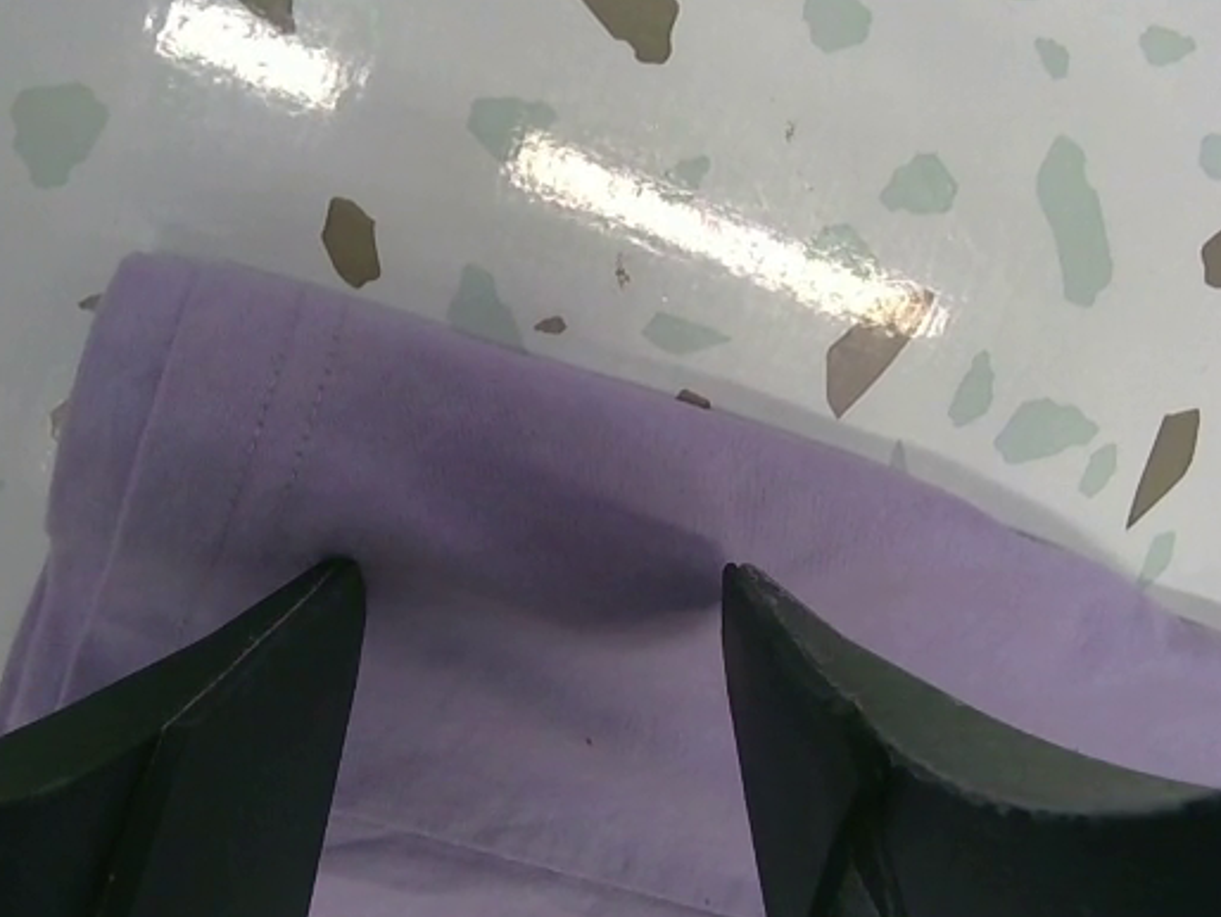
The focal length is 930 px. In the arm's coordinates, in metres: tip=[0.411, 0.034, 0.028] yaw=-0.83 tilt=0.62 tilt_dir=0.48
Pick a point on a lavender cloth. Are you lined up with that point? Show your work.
Lavender cloth: at (540, 830)
Going straight down, the gripper lands at: (529, 553)
Offset right in the picture ≈ 0.002 m
Offset up in the picture ≈ -0.059 m
Picture right, in the arm's axes = (cos(yaw), sin(yaw)) = (cos(-0.83), sin(-0.83)) = (0.675, -0.738)
Picture up, in the arm's axes = (-sin(yaw), cos(yaw)) = (0.738, 0.675)
Move = offset right × picture right + offset up × picture up = 0.002 × (0.675, -0.738) + (-0.059) × (0.738, 0.675) = (-0.042, -0.041) m
Goal = tip + move = (0.411, 0.034) + (-0.042, -0.041) = (0.369, -0.007) m
Length of the move = √((-0.042)² + (-0.041)²) = 0.059 m
Lined up (within 0.02 m)? 0.059 ≥ 0.02, so no
